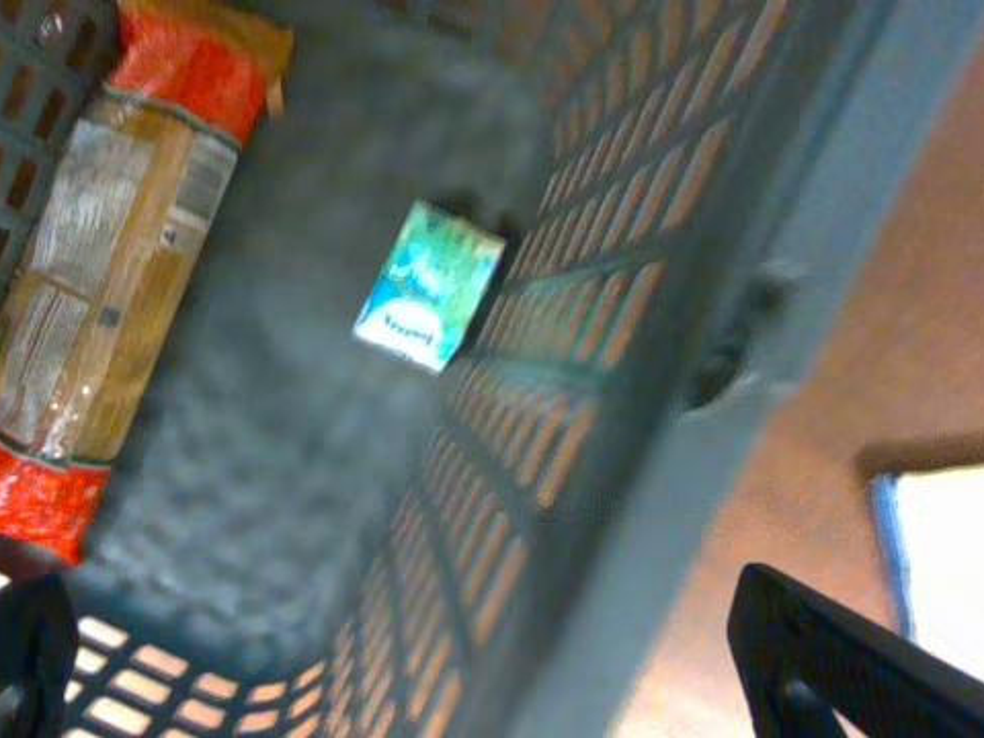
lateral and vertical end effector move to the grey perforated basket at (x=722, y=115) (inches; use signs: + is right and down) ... (2.8, -2.3)
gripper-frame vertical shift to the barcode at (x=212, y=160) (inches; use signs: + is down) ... -0.8
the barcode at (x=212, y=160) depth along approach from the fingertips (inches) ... 10.7
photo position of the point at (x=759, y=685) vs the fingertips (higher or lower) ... lower
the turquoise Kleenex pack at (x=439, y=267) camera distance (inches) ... 12.9
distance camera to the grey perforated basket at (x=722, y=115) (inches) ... 5.9
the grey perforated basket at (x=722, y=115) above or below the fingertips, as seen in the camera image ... above
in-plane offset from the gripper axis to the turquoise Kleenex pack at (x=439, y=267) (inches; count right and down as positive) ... (0.6, 1.0)
